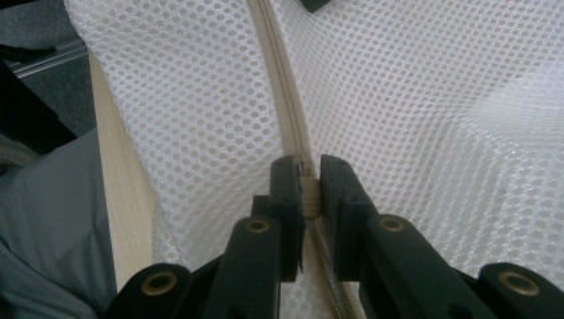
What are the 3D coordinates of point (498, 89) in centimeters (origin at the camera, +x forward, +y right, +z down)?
(15.0, 11.4, -3.7)

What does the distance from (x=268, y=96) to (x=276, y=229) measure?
61 millimetres

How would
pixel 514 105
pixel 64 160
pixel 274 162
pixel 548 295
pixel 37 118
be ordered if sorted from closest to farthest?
pixel 548 295, pixel 274 162, pixel 514 105, pixel 64 160, pixel 37 118

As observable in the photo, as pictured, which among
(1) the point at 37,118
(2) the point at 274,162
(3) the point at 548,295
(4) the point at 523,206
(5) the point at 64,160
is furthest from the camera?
(1) the point at 37,118

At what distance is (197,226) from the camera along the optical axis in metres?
0.103

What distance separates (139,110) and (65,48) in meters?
1.279

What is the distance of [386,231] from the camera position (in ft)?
0.222

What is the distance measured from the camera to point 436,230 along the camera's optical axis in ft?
0.424

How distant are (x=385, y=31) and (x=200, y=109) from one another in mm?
113

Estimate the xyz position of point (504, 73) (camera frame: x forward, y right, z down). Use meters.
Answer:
(0.151, 0.118, -0.046)

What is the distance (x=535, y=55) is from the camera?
150 millimetres

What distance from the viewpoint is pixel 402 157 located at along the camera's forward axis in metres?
0.145

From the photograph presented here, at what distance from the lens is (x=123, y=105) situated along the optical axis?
11.6 centimetres

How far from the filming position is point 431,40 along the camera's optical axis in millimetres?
159

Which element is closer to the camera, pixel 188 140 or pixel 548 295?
pixel 548 295

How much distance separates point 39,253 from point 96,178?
0.219 feet

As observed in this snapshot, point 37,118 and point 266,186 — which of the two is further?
point 37,118

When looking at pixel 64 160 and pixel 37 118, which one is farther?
pixel 37 118

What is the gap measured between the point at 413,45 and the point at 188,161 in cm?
13.5

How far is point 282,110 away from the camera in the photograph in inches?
4.55

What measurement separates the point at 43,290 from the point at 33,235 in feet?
0.136

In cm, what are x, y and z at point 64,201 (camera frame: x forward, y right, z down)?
(22.9, -17.3, 3.3)

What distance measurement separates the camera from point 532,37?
0.151m
